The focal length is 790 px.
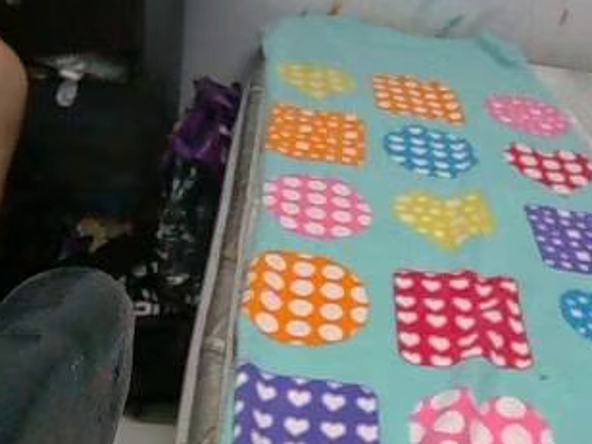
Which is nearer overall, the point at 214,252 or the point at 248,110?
the point at 214,252

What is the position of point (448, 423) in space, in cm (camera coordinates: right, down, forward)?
(12.2, 16.0, 60.5)

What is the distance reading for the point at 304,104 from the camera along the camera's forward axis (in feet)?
3.517

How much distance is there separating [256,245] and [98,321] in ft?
2.276

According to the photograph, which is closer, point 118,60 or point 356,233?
point 356,233

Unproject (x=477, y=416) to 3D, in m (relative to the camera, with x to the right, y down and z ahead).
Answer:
(0.147, 0.158, 0.618)

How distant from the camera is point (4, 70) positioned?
87.2 cm

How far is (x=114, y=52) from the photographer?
42.52 inches

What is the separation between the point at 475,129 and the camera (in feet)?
3.590

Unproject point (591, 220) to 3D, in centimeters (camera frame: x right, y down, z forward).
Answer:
(35.6, -0.1, 92.8)

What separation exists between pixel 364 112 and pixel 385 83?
119 mm

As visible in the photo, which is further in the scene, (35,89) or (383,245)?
(35,89)

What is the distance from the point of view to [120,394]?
3.87 inches

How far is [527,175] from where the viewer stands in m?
1.002

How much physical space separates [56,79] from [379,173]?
0.468 meters

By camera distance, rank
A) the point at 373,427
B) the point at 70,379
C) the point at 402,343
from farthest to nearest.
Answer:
the point at 402,343, the point at 373,427, the point at 70,379

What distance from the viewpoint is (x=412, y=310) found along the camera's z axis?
72.9 centimetres

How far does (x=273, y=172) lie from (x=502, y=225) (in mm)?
269

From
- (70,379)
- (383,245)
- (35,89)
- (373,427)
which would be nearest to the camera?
(70,379)

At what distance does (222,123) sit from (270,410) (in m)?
0.789

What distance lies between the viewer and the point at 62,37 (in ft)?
3.454

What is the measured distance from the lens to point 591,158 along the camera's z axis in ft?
3.548

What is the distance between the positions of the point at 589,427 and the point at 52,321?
24.58 inches
